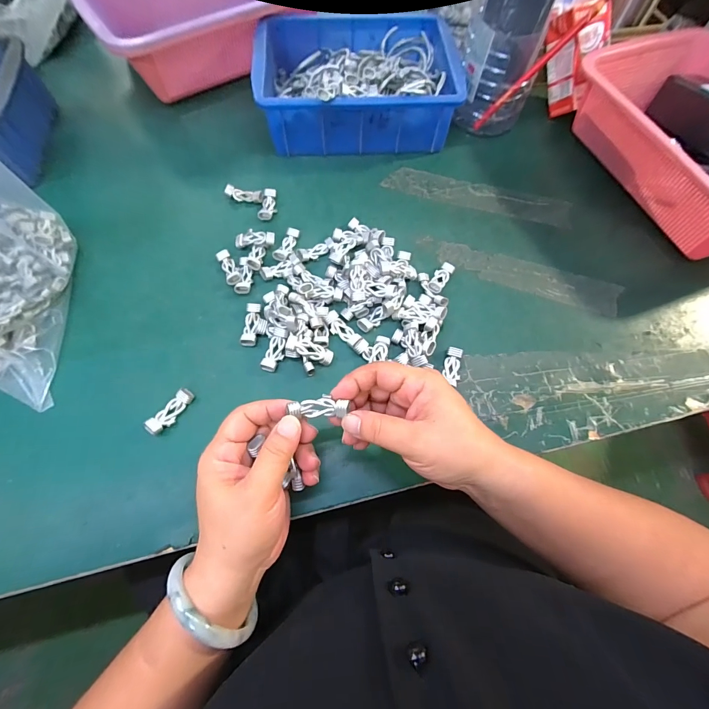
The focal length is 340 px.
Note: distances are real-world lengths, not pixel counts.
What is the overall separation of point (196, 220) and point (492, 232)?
350 millimetres

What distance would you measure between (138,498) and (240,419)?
13.2 centimetres

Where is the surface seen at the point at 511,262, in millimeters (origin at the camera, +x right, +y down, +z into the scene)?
(180, -105, 382)

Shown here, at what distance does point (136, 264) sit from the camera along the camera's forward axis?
375 millimetres

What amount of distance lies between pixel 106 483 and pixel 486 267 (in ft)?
1.379

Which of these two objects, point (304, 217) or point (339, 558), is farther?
point (304, 217)

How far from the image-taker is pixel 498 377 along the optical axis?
32.7 centimetres

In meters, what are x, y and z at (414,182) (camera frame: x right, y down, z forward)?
(0.076, -0.217, 0.423)

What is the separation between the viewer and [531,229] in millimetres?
404

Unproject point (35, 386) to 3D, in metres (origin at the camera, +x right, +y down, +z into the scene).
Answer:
(-0.289, 0.029, 0.311)

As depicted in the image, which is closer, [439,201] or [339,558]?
[339,558]

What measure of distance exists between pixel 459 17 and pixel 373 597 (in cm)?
63.8

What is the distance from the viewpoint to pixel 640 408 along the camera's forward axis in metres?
0.316

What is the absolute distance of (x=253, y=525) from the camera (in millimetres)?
204

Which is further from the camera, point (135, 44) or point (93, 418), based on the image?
point (135, 44)

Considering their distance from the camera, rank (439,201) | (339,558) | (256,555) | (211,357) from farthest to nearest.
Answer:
(439,201)
(211,357)
(339,558)
(256,555)

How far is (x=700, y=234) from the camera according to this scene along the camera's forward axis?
1.138 ft

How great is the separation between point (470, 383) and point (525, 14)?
1.375ft

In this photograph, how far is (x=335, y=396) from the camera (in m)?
0.241

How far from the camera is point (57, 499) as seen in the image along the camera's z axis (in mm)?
278

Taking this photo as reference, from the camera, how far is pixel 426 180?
424 mm

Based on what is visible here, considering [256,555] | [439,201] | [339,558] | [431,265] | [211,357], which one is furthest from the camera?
[439,201]

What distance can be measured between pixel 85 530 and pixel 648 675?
36.3 cm
